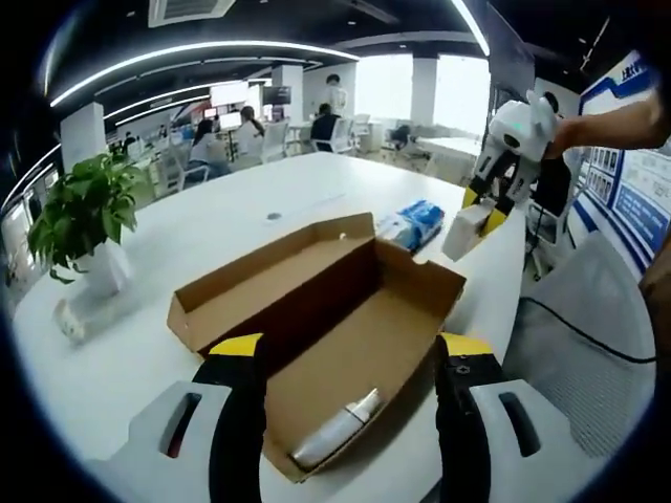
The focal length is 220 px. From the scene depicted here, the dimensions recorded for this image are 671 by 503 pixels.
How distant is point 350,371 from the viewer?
243mm

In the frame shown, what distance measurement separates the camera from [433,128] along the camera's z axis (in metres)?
4.179

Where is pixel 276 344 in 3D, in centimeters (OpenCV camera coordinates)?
(-8.5, 12.3, 24.5)

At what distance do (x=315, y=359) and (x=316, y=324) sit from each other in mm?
53

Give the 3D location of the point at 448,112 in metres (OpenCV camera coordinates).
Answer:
(2.251, -2.866, 3.877)

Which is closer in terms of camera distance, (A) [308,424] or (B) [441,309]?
(A) [308,424]

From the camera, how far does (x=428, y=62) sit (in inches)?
140.76

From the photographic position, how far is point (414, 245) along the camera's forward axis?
444mm

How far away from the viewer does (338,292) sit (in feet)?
1.014

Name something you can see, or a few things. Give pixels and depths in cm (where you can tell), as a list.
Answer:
- blue tissue pack [411, 222]: 43.8 cm
- white tube [338, 428]: 16.4 cm
- white packet [462, 233]: 24.1 cm
- white table [210, 220]: 56.1 cm
- small paper cup [71, 320]

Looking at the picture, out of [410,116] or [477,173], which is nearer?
[477,173]

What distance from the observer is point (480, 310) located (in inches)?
12.55

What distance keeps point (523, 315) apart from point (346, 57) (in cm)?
661.7

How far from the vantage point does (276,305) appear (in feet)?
0.759

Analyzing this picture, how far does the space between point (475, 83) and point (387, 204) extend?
16.200 ft

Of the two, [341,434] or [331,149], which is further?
[331,149]

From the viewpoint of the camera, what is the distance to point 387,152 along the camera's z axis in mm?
4782

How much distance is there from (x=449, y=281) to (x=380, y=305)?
113mm
